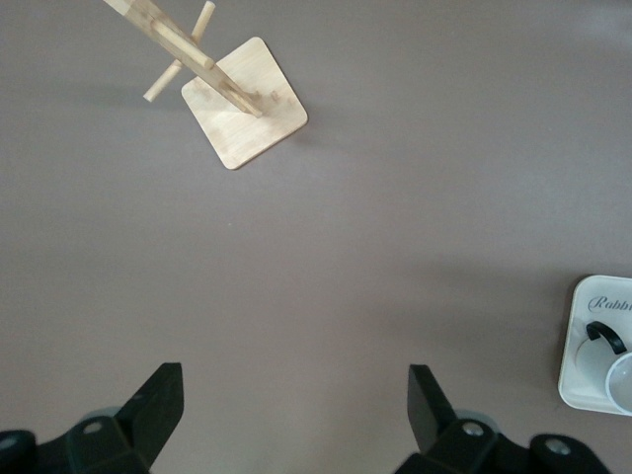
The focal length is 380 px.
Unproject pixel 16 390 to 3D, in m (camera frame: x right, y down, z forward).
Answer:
(-0.578, 0.285, 0.725)

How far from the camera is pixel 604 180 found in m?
0.59

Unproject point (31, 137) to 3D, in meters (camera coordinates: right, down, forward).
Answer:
(-0.513, -0.184, 0.675)

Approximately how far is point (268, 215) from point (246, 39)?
0.951 ft

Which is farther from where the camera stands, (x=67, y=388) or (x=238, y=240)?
(x=67, y=388)

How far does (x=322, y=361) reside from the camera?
661mm

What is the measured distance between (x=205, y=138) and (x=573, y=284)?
0.65 meters

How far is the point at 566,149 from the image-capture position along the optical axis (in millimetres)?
591

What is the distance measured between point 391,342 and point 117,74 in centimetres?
65.4

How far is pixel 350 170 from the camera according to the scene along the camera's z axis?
627 millimetres

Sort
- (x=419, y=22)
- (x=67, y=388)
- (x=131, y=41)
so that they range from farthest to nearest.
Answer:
(x=67, y=388) > (x=131, y=41) > (x=419, y=22)

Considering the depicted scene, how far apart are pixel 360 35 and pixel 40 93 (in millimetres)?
562

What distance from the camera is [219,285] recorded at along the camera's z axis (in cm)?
66.7

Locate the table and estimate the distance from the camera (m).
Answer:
(296, 405), 0.673 m

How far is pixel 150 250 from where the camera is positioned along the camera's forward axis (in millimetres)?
673

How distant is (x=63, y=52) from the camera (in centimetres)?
65.5

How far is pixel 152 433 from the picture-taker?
12.4cm

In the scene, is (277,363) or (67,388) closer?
(277,363)
